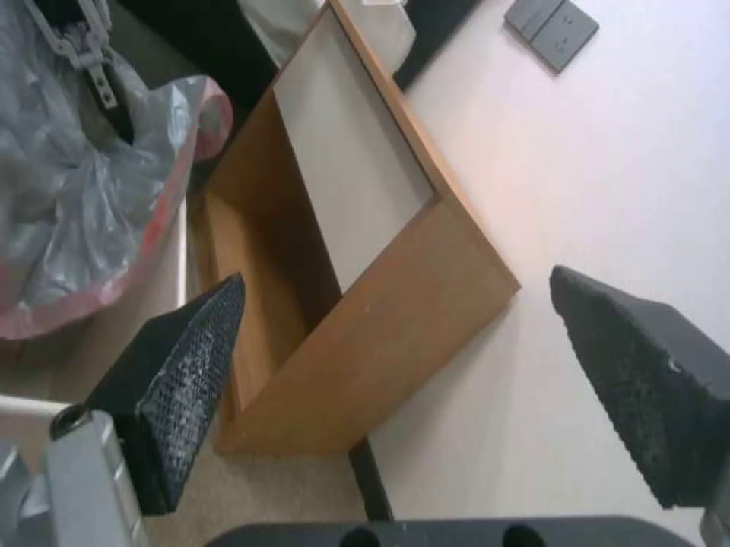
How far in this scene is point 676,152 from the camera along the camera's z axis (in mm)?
552

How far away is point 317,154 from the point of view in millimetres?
555

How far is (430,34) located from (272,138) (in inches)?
16.64

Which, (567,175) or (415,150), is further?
(567,175)

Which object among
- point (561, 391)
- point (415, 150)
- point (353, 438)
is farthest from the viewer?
point (353, 438)

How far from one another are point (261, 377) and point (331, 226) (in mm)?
255

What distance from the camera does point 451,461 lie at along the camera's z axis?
660 mm

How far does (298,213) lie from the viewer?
885 mm

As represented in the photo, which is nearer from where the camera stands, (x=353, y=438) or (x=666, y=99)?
(x=666, y=99)

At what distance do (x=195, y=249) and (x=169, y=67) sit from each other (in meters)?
0.260

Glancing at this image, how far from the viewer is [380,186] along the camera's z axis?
18.43 inches

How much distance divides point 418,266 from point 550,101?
430 millimetres

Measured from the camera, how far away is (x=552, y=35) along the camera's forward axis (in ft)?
2.381

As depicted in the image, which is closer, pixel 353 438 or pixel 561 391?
pixel 561 391

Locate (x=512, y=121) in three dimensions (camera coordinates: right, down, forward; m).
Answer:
(0.293, -0.223, 0.730)

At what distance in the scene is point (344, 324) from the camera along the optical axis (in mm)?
493

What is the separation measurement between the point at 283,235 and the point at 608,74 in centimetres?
70.5

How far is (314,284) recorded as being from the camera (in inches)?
35.31

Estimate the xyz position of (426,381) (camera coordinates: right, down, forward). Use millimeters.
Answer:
(120, 161, 720)

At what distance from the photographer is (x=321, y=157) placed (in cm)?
54.8

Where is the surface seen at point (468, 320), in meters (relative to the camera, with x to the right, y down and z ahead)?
(0.177, 0.063, 0.631)

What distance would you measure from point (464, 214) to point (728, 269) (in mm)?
360

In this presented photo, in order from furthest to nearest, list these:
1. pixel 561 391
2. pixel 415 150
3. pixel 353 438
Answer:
pixel 353 438, pixel 561 391, pixel 415 150
